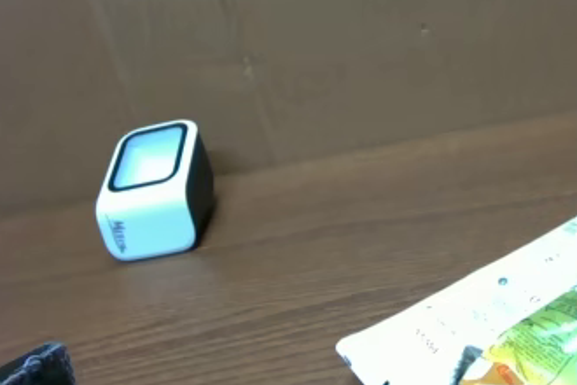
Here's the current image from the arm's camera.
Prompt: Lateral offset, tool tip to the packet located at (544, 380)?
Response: right by 0.090m

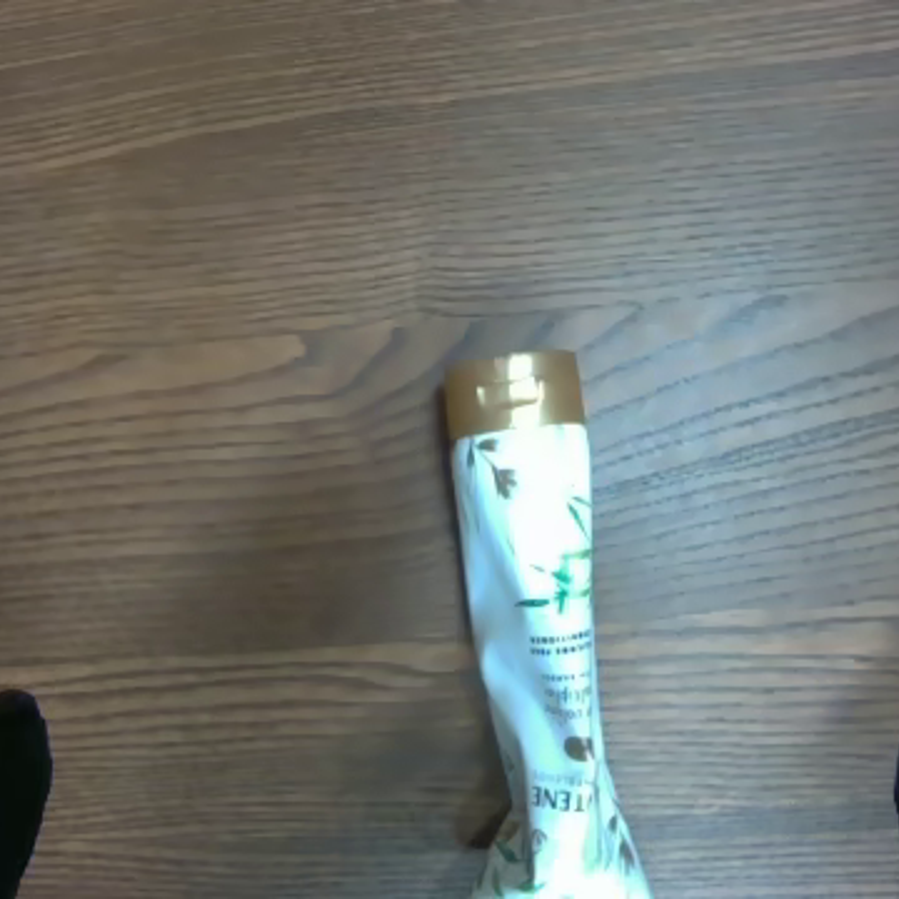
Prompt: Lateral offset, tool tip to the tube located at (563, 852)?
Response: right by 0.033m

